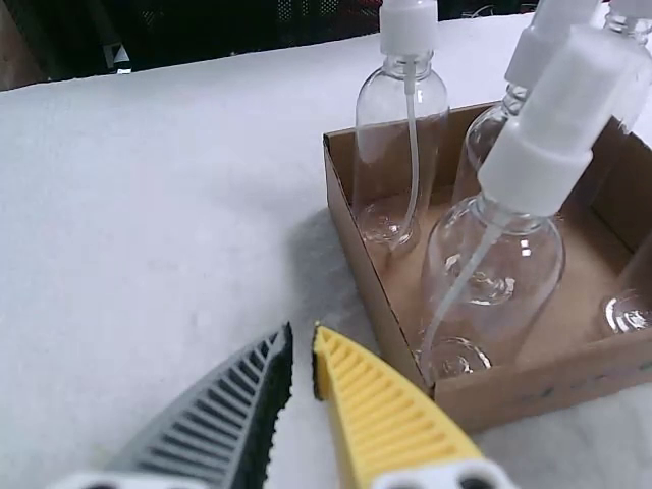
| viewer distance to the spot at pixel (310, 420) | 21.4 centimeters |
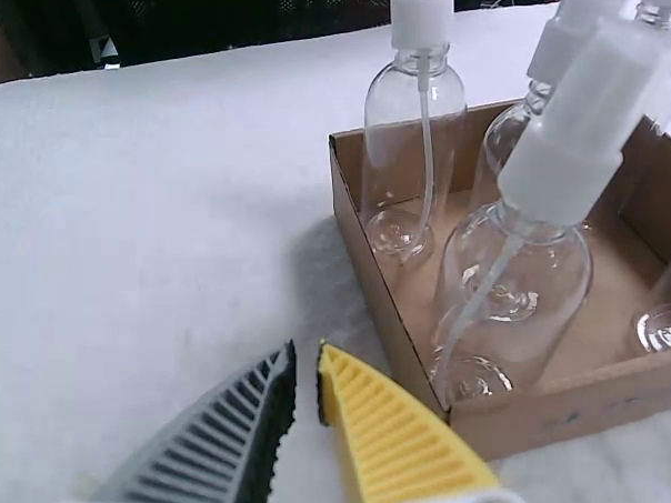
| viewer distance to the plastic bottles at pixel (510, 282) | 15.7 centimeters |
